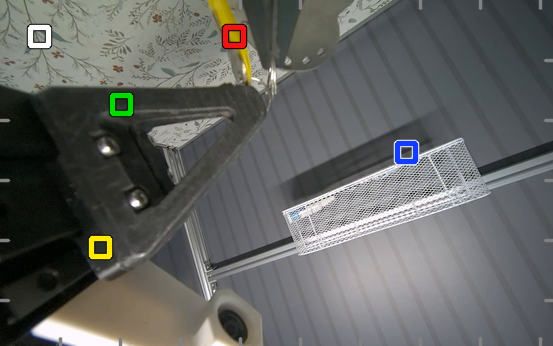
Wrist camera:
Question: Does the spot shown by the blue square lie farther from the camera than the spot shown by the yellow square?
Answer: yes

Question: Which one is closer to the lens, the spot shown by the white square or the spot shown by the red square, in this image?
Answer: spot shown by the red square

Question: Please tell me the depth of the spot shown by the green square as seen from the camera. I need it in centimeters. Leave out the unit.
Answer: 7.6

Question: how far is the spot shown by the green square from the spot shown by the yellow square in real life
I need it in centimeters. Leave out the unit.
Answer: 5.0

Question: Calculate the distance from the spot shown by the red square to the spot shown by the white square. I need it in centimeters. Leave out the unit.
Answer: 40.5

